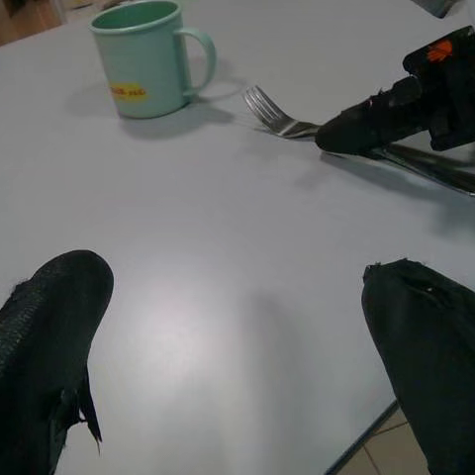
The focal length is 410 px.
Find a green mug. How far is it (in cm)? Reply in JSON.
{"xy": [146, 56], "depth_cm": 32.2}
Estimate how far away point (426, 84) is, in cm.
20.5
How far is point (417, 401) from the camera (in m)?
0.08
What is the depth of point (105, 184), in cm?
29.9
